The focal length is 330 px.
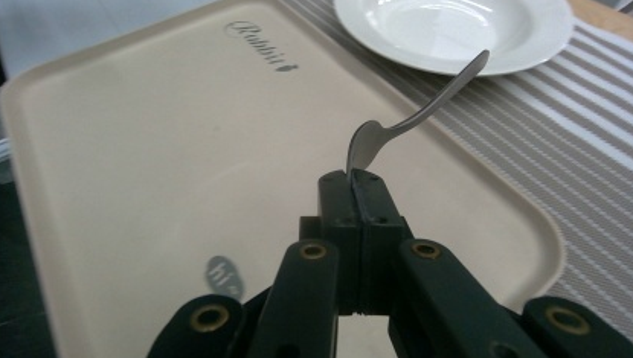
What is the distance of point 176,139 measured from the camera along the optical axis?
0.258 m

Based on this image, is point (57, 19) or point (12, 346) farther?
point (57, 19)

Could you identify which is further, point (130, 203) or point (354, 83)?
point (354, 83)

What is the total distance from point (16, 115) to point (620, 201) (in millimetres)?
460

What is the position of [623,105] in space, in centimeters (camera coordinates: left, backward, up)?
(-25.4, -27.2, 6.1)

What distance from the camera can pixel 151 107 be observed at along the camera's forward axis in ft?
0.911

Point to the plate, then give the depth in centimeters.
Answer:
(453, 26), 32.3 centimeters

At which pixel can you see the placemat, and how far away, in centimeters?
(559, 150), 24.7 centimeters

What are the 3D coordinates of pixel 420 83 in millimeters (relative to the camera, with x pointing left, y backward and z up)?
(-91, -291, 85)

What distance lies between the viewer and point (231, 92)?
0.286m

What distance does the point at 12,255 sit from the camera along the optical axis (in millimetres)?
224

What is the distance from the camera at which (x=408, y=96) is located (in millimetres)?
282

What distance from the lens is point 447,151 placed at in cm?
24.2

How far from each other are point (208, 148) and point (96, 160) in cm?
8.3

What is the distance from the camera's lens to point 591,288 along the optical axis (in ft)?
0.630

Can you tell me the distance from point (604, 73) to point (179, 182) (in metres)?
0.374

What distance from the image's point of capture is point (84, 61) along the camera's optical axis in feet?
1.014

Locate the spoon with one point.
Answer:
(411, 115)

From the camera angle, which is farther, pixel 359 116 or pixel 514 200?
pixel 359 116

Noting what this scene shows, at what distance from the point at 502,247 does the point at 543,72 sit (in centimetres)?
19.0

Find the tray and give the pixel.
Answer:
(148,163)
